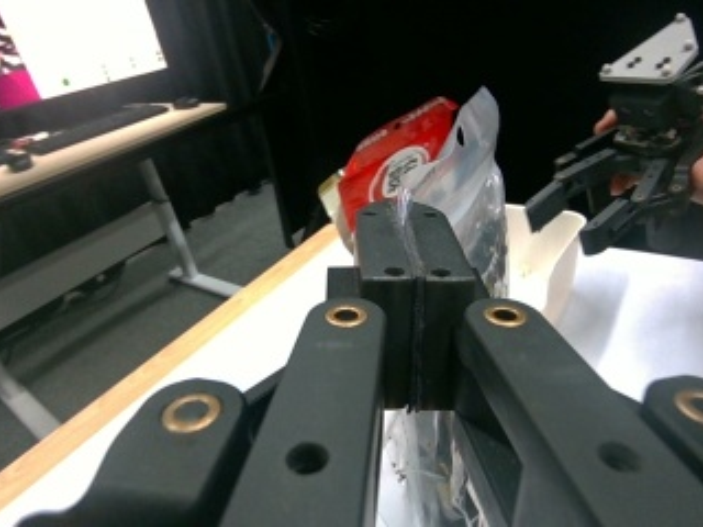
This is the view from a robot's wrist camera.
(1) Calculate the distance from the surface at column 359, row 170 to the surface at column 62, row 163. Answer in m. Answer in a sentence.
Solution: Measured point to point, the surface at column 359, row 170 and the surface at column 62, row 163 are 1.06 meters apart.
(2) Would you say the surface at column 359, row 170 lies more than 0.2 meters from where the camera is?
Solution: yes
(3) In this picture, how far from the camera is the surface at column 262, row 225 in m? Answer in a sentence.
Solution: The z-distance from the camera to the surface at column 262, row 225 is 2.50 meters.
